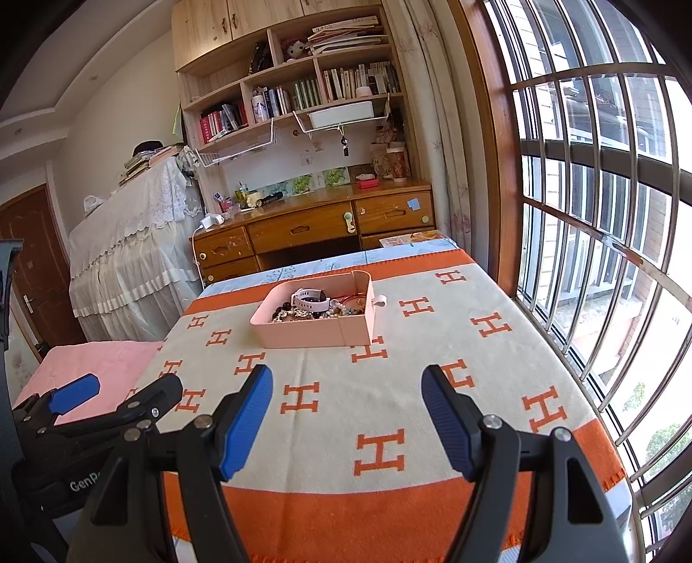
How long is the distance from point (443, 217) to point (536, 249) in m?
0.42

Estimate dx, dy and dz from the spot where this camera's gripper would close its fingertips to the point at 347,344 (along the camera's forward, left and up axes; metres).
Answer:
(0.228, 0.001, -0.026)

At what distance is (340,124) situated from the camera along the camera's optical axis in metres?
1.07

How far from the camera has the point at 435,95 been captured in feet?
2.54

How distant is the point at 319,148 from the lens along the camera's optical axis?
1.41 m

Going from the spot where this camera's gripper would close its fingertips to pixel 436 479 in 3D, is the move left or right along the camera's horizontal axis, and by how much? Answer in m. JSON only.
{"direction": "right", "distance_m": 0.076}

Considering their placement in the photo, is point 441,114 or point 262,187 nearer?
point 441,114

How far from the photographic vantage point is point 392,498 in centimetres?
17.3

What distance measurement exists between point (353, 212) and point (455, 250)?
0.62m

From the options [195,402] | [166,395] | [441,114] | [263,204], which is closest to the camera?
[166,395]

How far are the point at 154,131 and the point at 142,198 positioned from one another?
21.26 inches

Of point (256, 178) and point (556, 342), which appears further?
point (256, 178)

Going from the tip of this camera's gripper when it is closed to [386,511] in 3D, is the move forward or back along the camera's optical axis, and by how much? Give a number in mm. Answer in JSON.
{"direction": "forward", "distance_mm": 34}

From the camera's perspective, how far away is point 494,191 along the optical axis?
2.486 feet

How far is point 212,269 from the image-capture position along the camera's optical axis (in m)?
1.23

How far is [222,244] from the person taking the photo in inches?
45.93

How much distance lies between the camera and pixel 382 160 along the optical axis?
1.30 m

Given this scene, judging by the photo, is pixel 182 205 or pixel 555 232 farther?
pixel 182 205

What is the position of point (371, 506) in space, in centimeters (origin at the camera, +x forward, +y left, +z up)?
(17.0, -2.0, -17.3)

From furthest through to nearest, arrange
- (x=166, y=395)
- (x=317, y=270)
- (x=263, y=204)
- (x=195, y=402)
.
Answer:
(x=263, y=204), (x=317, y=270), (x=195, y=402), (x=166, y=395)

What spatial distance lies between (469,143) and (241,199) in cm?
130.2

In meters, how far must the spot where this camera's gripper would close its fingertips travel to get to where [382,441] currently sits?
0.14

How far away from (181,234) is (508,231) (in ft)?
5.10

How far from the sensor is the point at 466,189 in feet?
3.08

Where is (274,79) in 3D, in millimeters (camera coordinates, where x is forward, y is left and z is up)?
(1037, 394, 1191)

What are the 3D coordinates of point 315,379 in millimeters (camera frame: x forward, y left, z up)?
(316, 38, -100)

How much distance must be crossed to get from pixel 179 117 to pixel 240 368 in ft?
4.99
